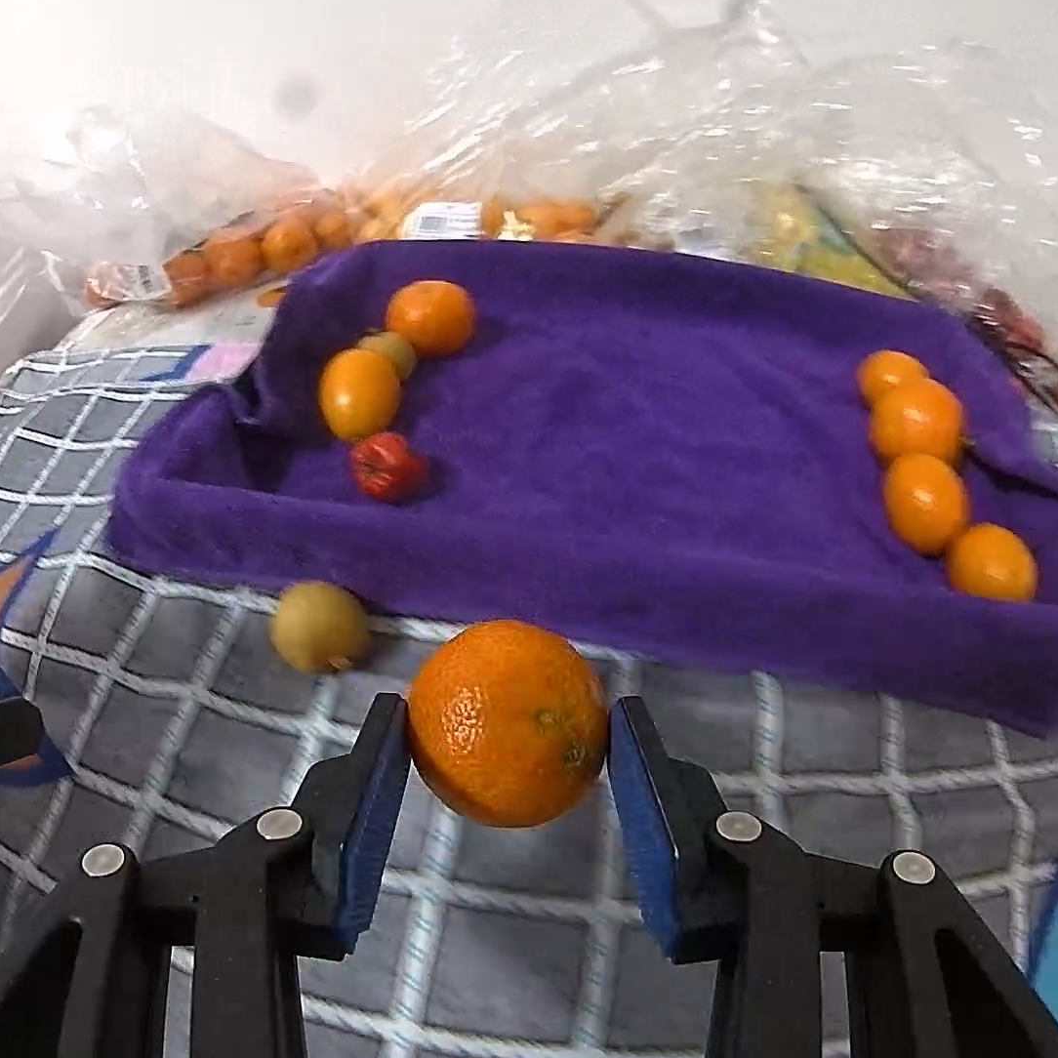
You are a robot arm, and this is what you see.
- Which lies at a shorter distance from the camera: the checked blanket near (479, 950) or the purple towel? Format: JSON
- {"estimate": "checked blanket"}
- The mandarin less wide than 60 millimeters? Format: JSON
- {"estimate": true}
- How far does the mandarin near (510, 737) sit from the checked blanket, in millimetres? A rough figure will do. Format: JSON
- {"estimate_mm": 65}
